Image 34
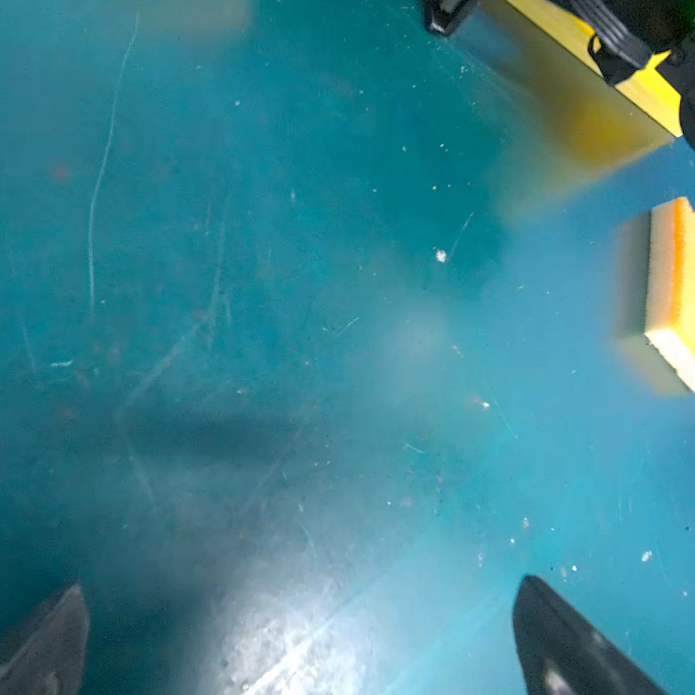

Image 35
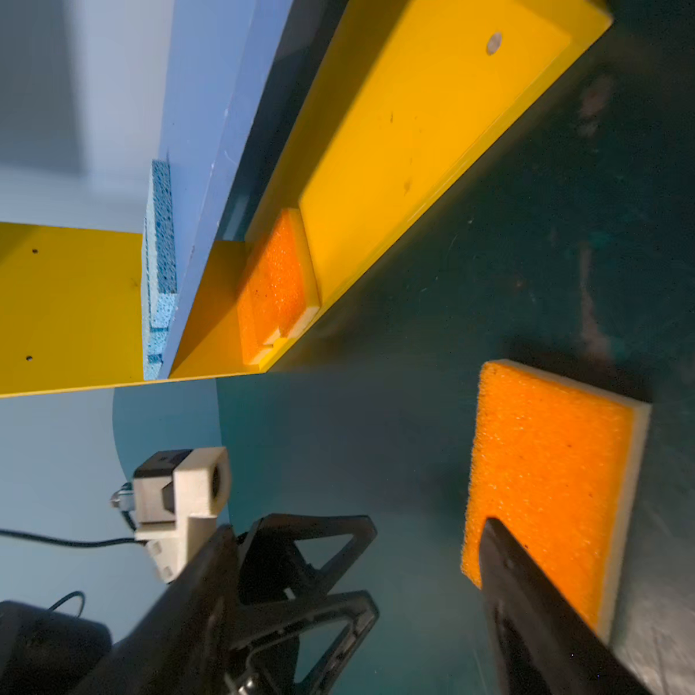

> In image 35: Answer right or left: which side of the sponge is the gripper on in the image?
left
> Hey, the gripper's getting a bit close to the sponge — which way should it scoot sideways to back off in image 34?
left
